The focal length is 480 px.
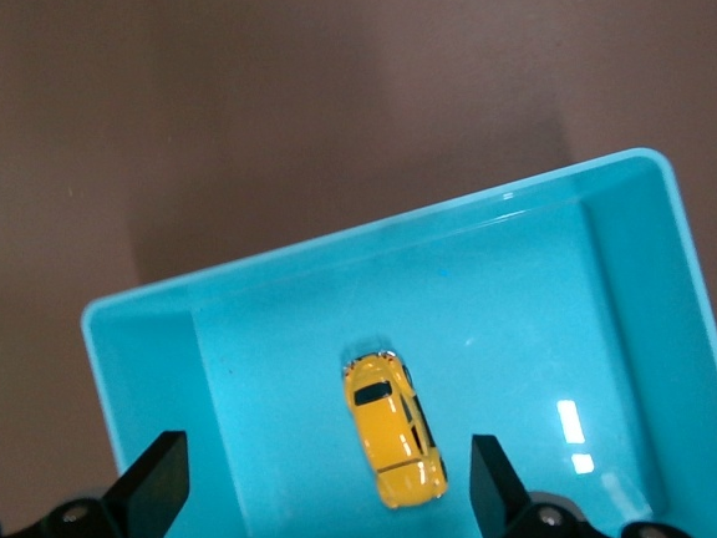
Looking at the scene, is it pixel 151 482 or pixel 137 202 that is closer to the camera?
pixel 151 482

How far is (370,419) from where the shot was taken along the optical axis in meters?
0.321

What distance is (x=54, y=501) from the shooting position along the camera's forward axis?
0.398 meters

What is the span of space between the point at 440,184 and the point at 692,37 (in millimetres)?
186

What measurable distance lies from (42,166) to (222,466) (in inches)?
11.10

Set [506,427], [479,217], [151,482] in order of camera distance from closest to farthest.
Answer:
[151,482] → [479,217] → [506,427]

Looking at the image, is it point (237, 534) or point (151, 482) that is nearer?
point (151, 482)

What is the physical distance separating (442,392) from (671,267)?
0.546ft

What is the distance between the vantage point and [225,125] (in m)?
0.365

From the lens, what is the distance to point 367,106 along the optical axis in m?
0.345

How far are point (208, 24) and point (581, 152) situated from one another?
0.289 metres

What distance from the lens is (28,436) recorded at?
40.2 cm

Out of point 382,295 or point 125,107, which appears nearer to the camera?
point 382,295

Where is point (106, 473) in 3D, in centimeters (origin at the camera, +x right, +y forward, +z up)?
(-20.4, 38.9, -16.6)

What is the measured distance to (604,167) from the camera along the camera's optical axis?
0.773 feet

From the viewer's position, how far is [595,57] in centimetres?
31.7

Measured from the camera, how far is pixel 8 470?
0.406 metres

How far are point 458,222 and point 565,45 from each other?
14.2 centimetres

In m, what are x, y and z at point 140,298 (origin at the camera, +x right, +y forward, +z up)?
(-0.126, 0.278, -0.017)

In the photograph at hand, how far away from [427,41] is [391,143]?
0.075 m

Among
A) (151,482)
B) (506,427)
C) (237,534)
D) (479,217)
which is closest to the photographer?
(151,482)

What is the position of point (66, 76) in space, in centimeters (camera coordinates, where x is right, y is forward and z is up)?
(-23.6, 38.9, 15.6)

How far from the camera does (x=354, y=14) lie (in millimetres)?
346
